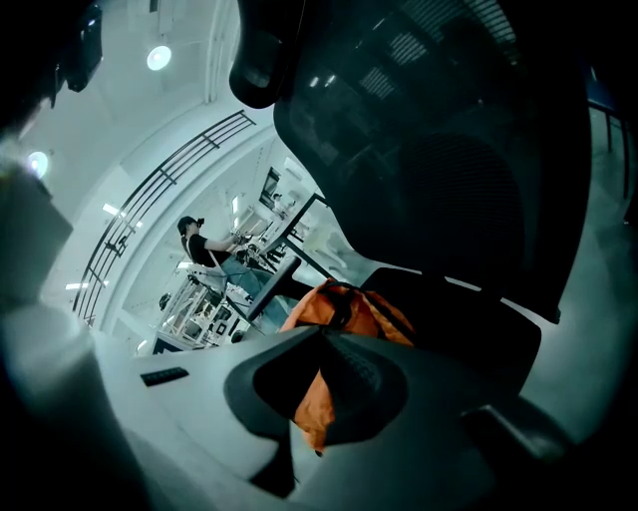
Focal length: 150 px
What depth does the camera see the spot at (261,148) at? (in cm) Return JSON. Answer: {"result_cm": 332.7}
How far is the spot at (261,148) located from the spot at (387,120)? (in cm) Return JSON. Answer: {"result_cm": 444.3}
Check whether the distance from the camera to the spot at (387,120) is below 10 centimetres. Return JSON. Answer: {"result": false}
